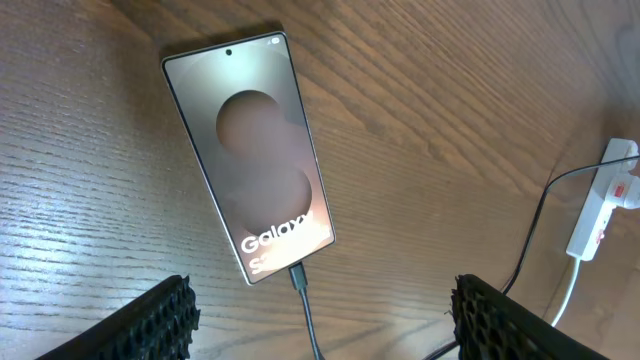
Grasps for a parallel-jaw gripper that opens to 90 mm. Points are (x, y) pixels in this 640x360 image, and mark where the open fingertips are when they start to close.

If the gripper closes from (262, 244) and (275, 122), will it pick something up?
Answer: No

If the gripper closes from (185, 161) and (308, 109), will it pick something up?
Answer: Yes

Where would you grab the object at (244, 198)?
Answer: [[209, 217], [322, 167]]

